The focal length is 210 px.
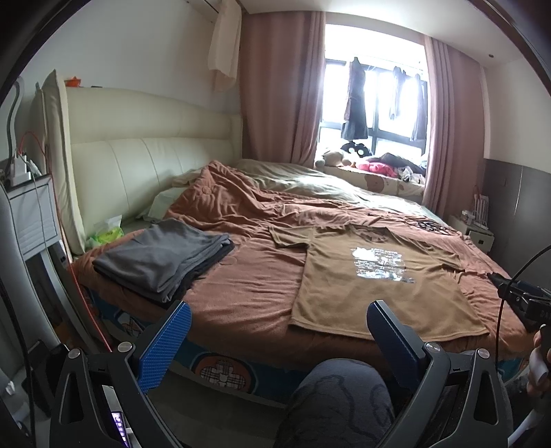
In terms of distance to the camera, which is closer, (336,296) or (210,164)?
(336,296)

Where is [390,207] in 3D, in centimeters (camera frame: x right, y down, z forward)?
(82.4, -22.5, 136.1)

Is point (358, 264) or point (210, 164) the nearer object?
point (358, 264)

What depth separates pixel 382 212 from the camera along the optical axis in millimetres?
1194

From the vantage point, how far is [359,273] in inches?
22.54

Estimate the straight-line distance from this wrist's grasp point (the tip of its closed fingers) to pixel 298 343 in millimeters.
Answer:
270

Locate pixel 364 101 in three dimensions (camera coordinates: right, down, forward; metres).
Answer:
(0.872, -1.367, 1.653)

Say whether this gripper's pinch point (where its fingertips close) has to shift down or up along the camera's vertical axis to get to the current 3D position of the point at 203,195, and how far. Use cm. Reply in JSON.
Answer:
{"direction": "up", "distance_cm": 22.2}

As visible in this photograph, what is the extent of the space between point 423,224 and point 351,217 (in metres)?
0.50

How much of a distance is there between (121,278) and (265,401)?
1.489ft

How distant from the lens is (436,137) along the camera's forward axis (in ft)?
4.28

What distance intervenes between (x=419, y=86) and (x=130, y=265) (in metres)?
2.85

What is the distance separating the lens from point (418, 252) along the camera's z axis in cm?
74.3

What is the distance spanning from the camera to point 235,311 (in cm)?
39.9

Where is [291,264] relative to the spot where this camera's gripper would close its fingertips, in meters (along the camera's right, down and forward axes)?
(0.043, 0.040, 0.478)

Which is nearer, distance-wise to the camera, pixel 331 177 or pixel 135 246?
pixel 135 246

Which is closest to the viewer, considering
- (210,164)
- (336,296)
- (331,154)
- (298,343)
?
(298,343)

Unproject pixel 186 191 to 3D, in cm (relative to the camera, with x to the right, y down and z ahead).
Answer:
(-38.8, -20.3, 84.0)

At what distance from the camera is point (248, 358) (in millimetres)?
363

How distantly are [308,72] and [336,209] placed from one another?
117.4cm

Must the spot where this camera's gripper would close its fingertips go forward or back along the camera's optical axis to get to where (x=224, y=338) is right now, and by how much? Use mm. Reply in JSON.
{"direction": "forward", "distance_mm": 229}

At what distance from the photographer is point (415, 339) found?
0.240 feet

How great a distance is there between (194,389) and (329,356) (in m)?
0.57

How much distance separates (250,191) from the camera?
43.08 inches

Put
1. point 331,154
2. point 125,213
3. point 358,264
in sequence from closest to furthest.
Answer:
point 358,264, point 125,213, point 331,154

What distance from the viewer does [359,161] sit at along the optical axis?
6.694 ft

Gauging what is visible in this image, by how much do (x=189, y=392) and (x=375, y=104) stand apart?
2.97 metres
